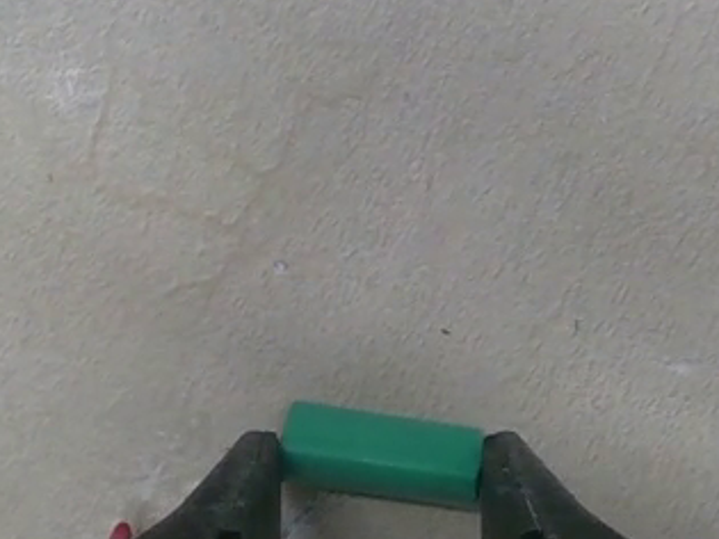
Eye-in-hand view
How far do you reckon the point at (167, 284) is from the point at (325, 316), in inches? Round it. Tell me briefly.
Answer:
1 inch
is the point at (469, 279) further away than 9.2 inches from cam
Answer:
No.
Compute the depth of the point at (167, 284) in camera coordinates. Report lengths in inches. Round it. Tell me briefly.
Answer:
I'd say 6 inches.
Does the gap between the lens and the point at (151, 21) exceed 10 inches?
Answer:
No.
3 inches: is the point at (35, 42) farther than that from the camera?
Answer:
Yes.
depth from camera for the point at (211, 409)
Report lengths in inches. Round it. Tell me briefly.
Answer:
Looks like 6 inches.
